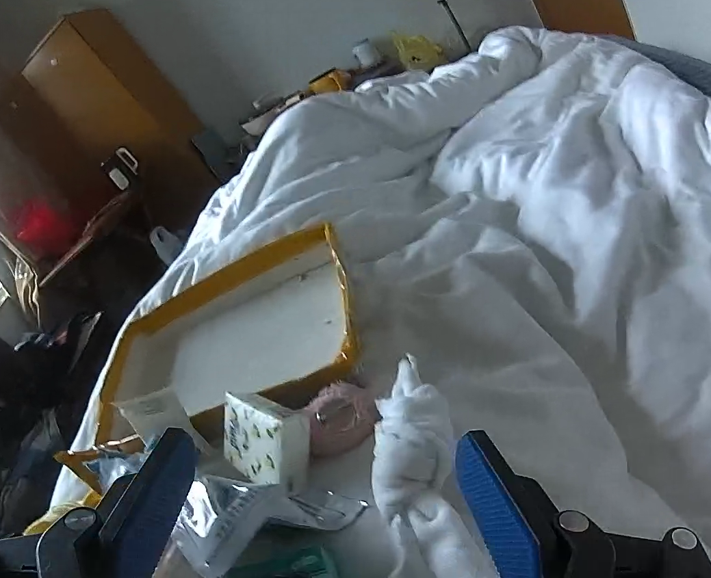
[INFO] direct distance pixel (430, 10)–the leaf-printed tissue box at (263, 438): 2.79 metres
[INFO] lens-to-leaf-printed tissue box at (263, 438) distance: 0.26 metres
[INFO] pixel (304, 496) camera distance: 0.25 metres
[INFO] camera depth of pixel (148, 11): 1.99 metres
